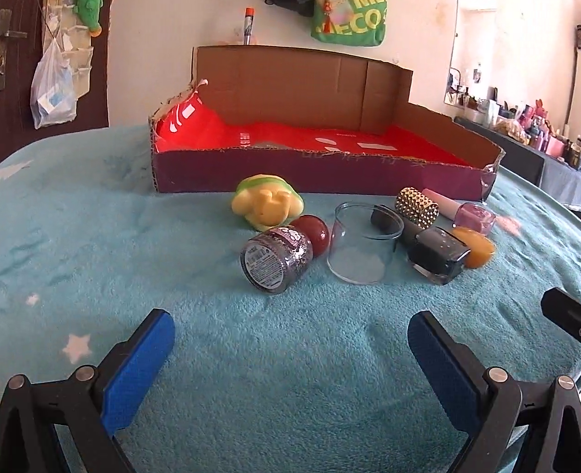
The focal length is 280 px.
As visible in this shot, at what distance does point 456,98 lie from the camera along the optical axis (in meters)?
1.245

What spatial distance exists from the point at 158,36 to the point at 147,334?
55.82 inches

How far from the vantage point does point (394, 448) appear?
0.249 feet

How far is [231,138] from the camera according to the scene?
1.196 ft

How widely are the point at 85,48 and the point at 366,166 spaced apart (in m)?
1.236

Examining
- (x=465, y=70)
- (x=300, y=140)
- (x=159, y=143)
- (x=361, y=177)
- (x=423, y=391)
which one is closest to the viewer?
(x=423, y=391)

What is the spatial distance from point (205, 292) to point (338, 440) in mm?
92

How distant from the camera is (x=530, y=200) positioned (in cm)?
33.9

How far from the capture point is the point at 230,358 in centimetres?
10.6

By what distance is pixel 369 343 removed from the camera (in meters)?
0.120

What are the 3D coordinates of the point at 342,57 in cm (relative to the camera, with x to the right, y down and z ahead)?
(8.7, -29.6, 39.9)

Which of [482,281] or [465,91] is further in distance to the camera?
[465,91]

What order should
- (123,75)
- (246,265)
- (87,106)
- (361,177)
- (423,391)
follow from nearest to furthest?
(423,391), (246,265), (361,177), (87,106), (123,75)

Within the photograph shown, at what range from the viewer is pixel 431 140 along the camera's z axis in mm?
376

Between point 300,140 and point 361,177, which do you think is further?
point 300,140

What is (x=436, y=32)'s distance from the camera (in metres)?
1.037

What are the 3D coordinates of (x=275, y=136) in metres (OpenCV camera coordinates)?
(-0.021, -0.141, 0.383)

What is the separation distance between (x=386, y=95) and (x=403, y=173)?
28.7 cm

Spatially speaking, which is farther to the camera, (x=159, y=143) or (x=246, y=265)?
(x=159, y=143)

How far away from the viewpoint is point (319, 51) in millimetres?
388

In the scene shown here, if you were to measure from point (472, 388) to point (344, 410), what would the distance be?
0.050 metres

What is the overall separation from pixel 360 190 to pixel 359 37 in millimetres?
1086

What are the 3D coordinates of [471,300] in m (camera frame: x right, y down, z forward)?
(0.110, 0.039, 0.146)
